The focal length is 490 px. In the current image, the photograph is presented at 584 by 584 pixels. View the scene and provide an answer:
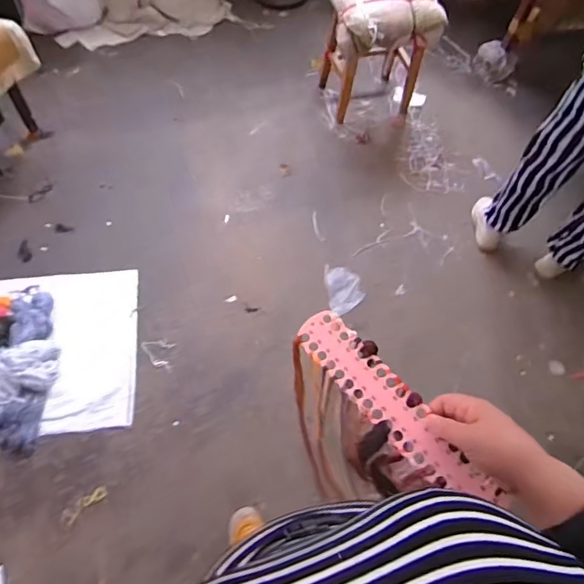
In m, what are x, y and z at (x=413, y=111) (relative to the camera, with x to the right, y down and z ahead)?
(0.569, -0.848, 2.278)

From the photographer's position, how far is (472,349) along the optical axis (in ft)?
5.780

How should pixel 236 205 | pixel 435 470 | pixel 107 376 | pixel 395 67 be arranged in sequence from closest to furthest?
pixel 435 470
pixel 107 376
pixel 236 205
pixel 395 67

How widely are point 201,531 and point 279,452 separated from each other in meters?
0.320

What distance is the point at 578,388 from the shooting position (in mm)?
1693

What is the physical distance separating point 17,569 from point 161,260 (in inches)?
39.21

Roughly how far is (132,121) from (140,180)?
0.341 m

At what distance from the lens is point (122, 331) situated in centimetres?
162.2

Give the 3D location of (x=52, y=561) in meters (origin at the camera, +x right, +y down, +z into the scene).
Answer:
(-0.656, 0.741, 1.334)

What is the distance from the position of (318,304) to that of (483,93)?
1.500m

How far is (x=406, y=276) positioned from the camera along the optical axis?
1856 mm

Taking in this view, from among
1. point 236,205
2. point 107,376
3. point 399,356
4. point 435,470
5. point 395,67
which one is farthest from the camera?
point 395,67

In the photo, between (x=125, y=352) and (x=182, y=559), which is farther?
(x=125, y=352)

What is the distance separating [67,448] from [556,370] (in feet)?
5.405

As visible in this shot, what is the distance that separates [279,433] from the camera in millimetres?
1550

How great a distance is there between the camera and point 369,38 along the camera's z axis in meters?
1.759

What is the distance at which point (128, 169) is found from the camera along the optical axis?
2001 mm

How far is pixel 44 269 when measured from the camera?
5.644 feet

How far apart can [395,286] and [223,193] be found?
79.4cm

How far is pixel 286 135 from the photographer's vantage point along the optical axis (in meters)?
2.059

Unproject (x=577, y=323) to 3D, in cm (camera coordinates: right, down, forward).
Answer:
(103.7, 11.5, 176.4)

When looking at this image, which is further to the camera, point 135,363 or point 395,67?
point 395,67

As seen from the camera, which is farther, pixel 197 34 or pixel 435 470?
pixel 197 34
